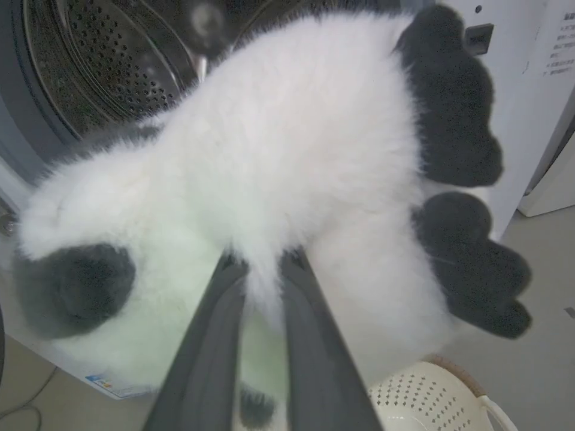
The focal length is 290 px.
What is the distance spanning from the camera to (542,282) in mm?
584

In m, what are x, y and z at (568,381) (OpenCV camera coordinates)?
(0.440, 0.259, 0.460)

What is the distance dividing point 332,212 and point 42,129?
0.905ft

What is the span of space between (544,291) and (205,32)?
795 mm

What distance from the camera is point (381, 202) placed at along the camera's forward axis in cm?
8.8

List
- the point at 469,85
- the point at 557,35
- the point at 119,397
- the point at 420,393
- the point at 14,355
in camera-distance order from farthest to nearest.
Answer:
the point at 14,355 → the point at 119,397 → the point at 420,393 → the point at 557,35 → the point at 469,85

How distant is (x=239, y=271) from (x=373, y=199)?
0.144 feet

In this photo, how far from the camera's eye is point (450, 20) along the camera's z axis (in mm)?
80

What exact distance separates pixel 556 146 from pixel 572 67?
457mm

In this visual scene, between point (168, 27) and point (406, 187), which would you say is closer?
point (406, 187)

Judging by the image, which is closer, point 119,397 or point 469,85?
point 469,85

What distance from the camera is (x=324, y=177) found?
0.085m

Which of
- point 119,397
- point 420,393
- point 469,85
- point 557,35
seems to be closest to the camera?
point 469,85

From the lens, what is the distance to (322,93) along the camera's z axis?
0.279ft

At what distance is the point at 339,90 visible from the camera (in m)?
0.085

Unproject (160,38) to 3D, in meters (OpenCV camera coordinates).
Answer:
(-0.225, -0.313, 0.486)

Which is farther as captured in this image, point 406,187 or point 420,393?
point 420,393

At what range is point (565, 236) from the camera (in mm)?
650

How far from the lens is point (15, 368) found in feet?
1.876

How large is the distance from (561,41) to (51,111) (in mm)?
437

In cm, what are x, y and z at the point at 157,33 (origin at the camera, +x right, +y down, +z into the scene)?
(-22.8, -32.0, 48.0)

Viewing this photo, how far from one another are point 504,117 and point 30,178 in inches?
15.87

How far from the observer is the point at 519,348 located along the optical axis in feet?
1.656
